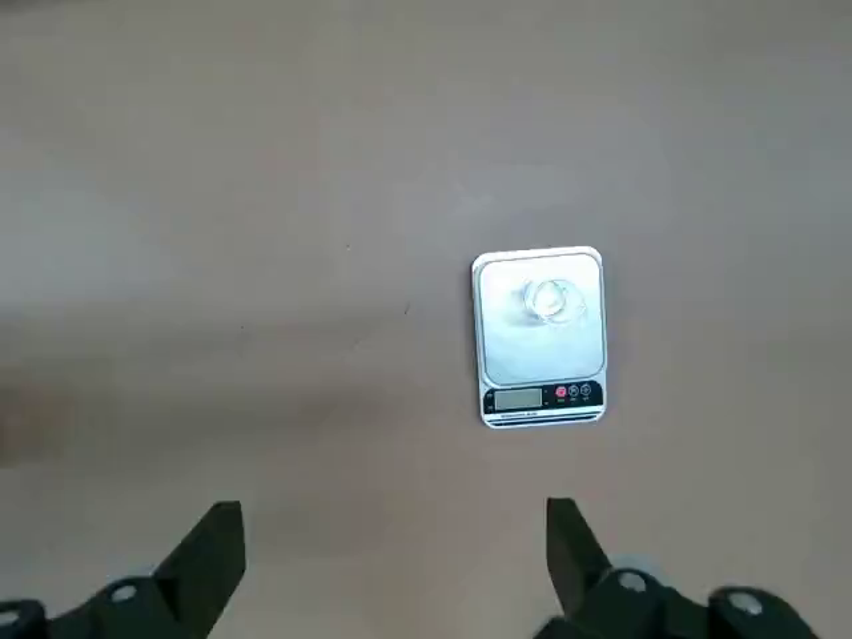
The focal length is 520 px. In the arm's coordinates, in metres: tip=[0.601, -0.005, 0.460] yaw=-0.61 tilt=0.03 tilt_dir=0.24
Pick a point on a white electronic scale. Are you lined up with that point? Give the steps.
White electronic scale: at (538, 337)
Going straight down, the gripper lands at: (415, 331)
Offset right in the picture ≈ 0.137 m
Offset up in the picture ≈ -0.004 m
Picture right, in the arm's axes = (cos(yaw), sin(yaw)) = (cos(-0.61), sin(-0.61)) = (0.820, -0.573)
Picture up, in the arm's axes = (-sin(yaw), cos(yaw)) = (0.573, 0.820)
Move = offset right × picture right + offset up × picture up = 0.137 × (0.820, -0.573) + (-0.004) × (0.573, 0.820) = (0.110, -0.082) m
Target = tip + move = (0.601, -0.005) + (0.110, -0.082) = (0.711, -0.087) m
Distance to move = √(0.110² + (-0.082)²) = 0.137 m
Lined up (within 0.02 m)? 0.137 ≥ 0.02, so no
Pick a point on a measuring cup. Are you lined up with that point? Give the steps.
Measuring cup: at (546, 298)
Going straight down, the gripper lands at: (415, 331)
Offset right in the picture ≈ 0.144 m
Offset up in the picture ≈ 0.038 m
Picture right, in the arm's axes = (cos(yaw), sin(yaw)) = (cos(-0.61), sin(-0.61)) = (0.820, -0.573)
Picture up, in the arm's axes = (-sin(yaw), cos(yaw)) = (0.573, 0.820)
Move = offset right × picture right + offset up × picture up = 0.144 × (0.820, -0.573) + 0.038 × (0.573, 0.820) = (0.140, -0.051) m
Target = tip + move = (0.601, -0.005) + (0.140, -0.051) = (0.741, -0.056) m
Distance to move = √(0.140² + (-0.051)²) = 0.149 m
Lined up (within 0.02 m)? 0.149 ≥ 0.02, so no
